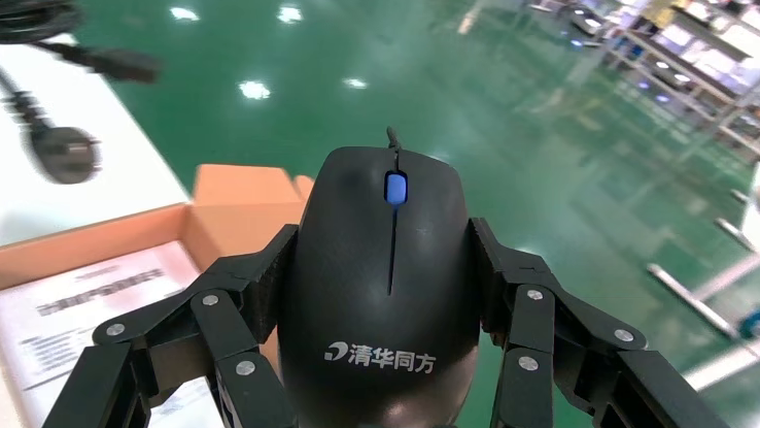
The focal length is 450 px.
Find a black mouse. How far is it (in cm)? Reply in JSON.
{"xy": [381, 304], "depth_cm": 12.1}
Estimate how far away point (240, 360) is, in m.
0.09
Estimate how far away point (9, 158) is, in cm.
46.8
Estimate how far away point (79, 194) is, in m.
0.47
